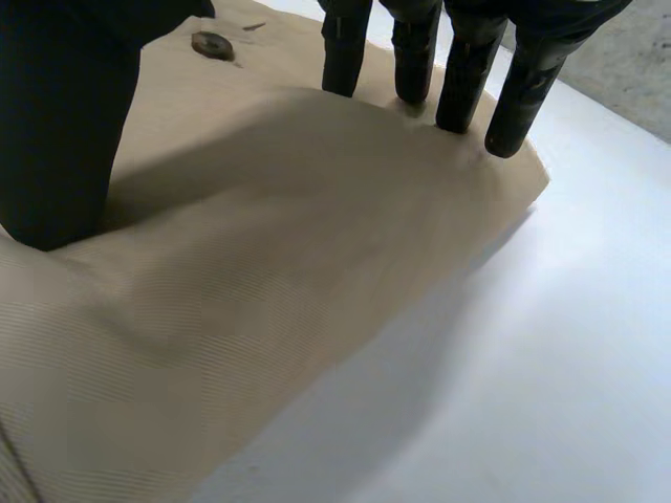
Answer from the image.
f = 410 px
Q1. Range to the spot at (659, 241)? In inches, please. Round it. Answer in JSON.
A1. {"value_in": 11}

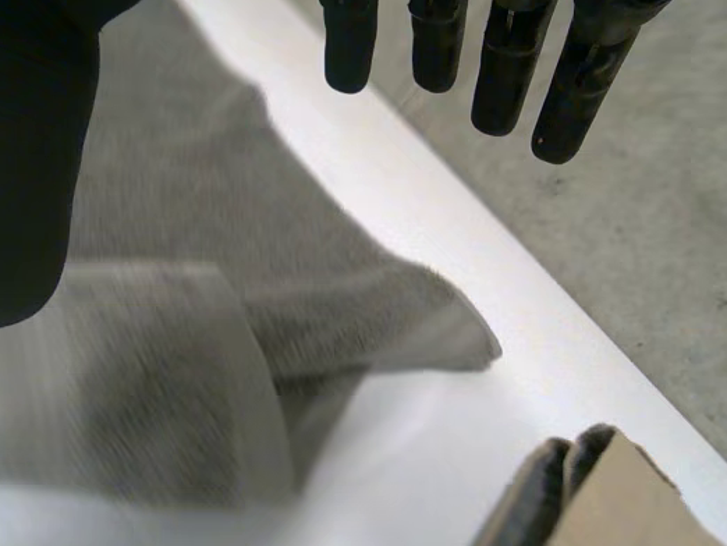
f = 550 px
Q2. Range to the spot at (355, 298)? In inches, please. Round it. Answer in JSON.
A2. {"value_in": 14}

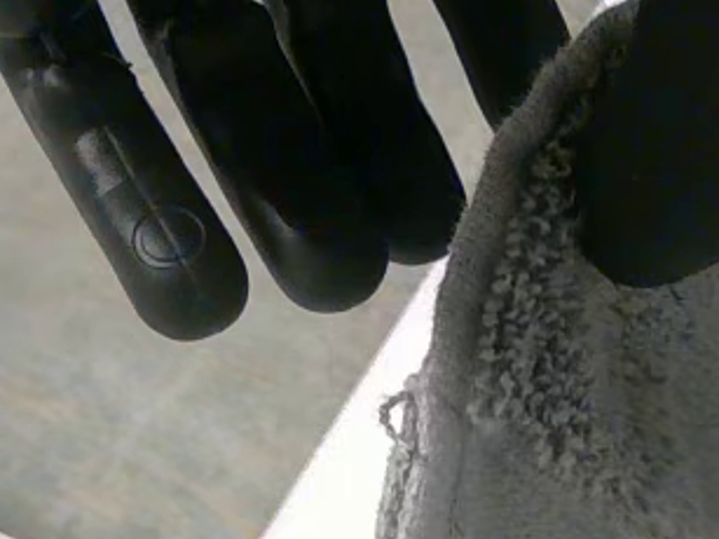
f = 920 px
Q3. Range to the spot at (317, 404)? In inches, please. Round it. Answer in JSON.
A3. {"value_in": 29}

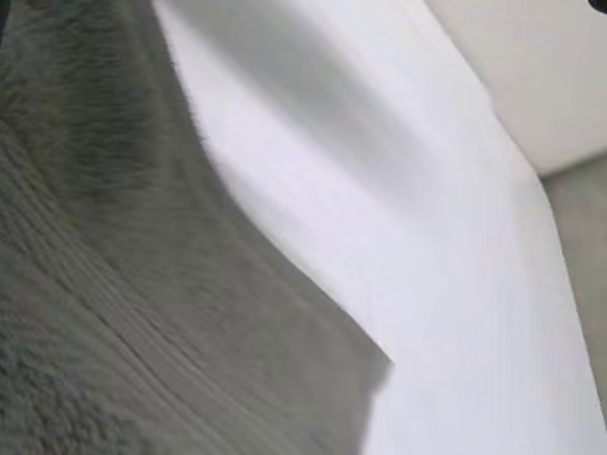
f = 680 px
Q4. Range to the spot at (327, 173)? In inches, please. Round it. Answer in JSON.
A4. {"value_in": 14}

